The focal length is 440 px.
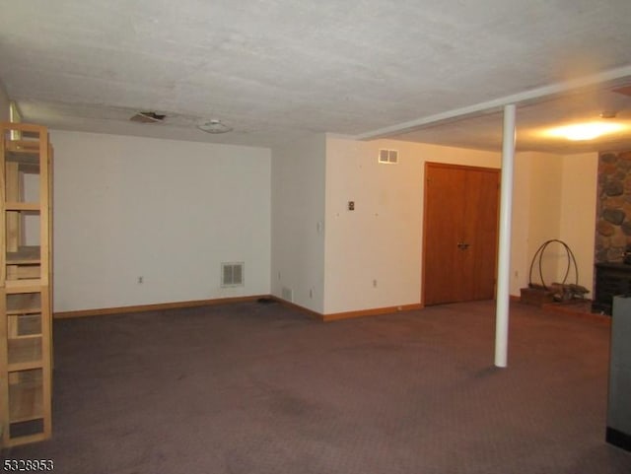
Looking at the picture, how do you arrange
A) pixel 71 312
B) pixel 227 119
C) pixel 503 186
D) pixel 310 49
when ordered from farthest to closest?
pixel 71 312, pixel 227 119, pixel 503 186, pixel 310 49

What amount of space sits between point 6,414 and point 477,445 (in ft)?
9.64

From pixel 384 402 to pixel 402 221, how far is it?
11.9ft

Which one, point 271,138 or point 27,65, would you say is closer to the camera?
point 27,65

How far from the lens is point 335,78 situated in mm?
3447

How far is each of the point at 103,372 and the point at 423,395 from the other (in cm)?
283

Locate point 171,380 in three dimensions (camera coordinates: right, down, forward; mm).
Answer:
(-1255, 1250, 3807)

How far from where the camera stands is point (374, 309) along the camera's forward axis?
6367 millimetres

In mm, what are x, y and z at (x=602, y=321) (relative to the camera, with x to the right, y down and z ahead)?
(3932, 1160, 5996)

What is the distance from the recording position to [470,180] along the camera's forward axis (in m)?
7.25

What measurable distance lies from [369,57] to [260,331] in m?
3.55

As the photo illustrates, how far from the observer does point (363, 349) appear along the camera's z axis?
15.5ft

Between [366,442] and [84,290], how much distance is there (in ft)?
15.8

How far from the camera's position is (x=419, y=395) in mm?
3553

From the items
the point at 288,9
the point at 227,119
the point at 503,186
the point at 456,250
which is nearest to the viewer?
the point at 288,9

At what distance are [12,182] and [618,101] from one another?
5450 mm

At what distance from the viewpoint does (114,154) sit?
6.18 m

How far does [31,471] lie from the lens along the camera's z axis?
2.46 meters

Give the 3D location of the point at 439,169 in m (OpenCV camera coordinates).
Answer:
(1.95, -1.07, 6.92)

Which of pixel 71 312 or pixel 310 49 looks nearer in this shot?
pixel 310 49

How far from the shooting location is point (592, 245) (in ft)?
24.2

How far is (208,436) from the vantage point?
9.43 feet

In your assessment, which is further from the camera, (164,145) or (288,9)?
(164,145)
